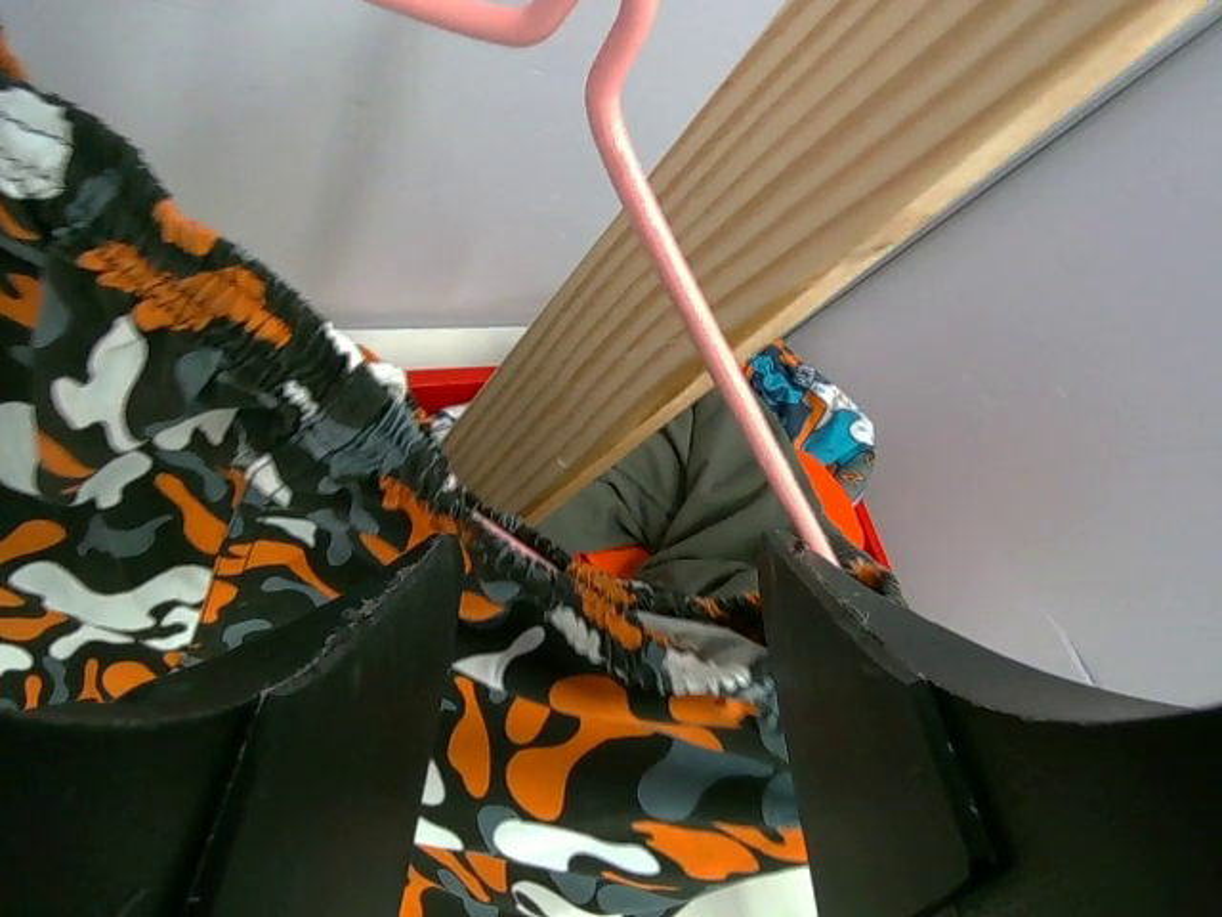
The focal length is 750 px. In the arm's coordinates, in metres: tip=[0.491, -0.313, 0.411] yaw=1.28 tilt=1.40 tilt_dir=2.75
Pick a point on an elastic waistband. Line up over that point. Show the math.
Elastic waistband: at (382, 449)
Where the gripper would land: (539, 589)
Error right in the picture ≈ -0.041 m
Error up in the picture ≈ 0.022 m
Picture right, in the arm's axes = (cos(yaw), sin(yaw)) = (cos(1.28), sin(1.28)) = (0.287, 0.958)
Picture up, in the arm's axes = (-sin(yaw), cos(yaw)) = (-0.958, 0.287)
Move = error right × picture right + error up × picture up = -0.041 × (0.287, 0.958) + 0.022 × (-0.958, 0.287) = (-0.033, -0.033) m
Goal = tip + move = (0.491, -0.313) + (-0.033, -0.033) = (0.458, -0.346) m
Distance to move = √((-0.033)² + (-0.033)²) = 0.047 m
Lined up before the move (within 0.02 m)? 0.047 ≥ 0.02, so no
